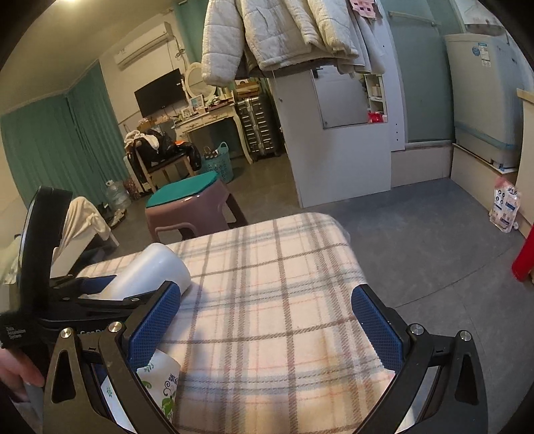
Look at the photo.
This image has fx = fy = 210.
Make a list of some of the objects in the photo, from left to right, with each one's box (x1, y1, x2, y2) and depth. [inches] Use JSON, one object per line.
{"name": "plastic water jug", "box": [105, 180, 131, 211], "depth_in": 89.3}
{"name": "black flat screen television", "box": [135, 69, 186, 117], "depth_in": 79.1}
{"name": "plastic stool", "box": [146, 172, 248, 242], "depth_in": 24.7}
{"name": "white vanity table", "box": [175, 63, 253, 164], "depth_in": 78.4}
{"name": "blue plastic basket", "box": [202, 142, 234, 183], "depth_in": 71.8}
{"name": "black suitcase", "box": [237, 94, 281, 161], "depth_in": 80.9}

